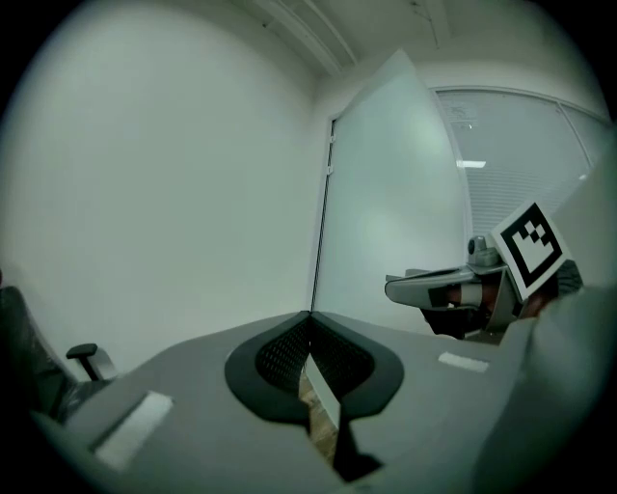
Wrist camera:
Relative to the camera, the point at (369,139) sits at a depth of 842 mm.
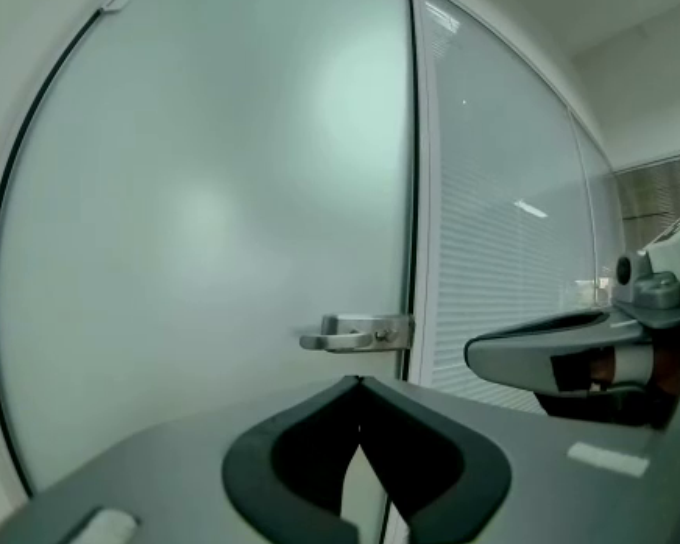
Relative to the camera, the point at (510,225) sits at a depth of 550 mm.
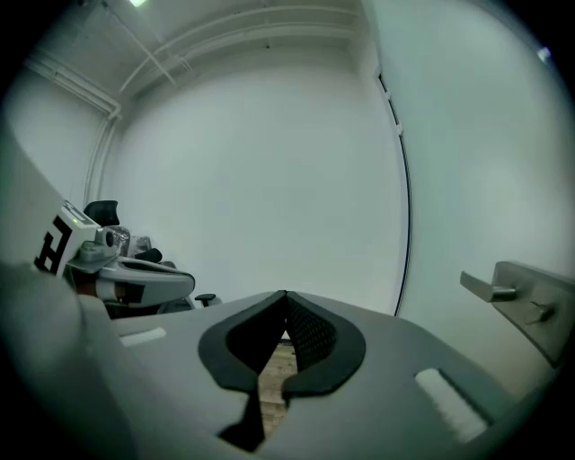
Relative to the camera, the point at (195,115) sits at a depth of 897 mm.
